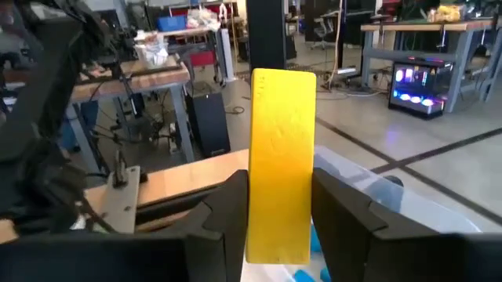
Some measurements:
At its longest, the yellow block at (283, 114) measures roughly 75 mm.
